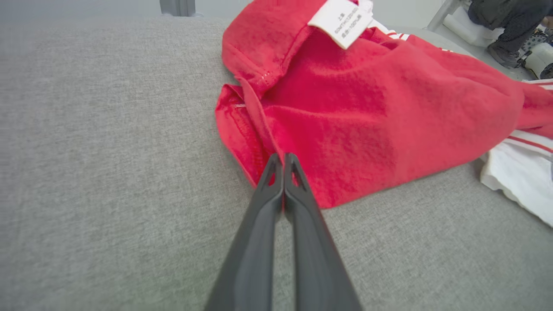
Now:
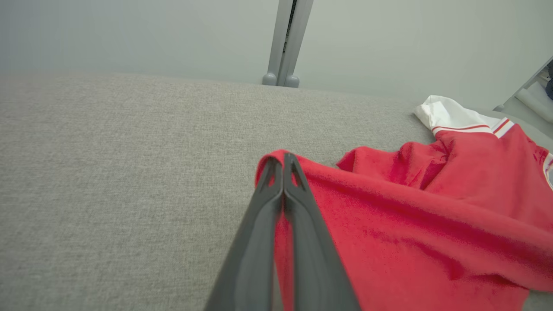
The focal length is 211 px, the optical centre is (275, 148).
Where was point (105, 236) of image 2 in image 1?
out of view
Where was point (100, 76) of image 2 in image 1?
out of view
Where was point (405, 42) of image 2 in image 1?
out of view
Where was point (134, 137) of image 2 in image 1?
out of view
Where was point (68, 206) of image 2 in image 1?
out of view
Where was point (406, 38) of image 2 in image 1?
out of view
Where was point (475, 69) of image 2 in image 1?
out of view
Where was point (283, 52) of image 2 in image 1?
out of view
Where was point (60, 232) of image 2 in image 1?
out of view
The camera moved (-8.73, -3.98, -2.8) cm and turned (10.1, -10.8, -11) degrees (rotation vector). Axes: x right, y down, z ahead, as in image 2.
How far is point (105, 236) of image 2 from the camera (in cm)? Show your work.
Same point in image 1: out of view, so can't triangulate
Estimated depth ≈ 12.7 cm
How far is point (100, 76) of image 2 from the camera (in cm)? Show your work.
Same point in image 1: out of view, so can't triangulate
Estimated depth ≈ 24.8 cm
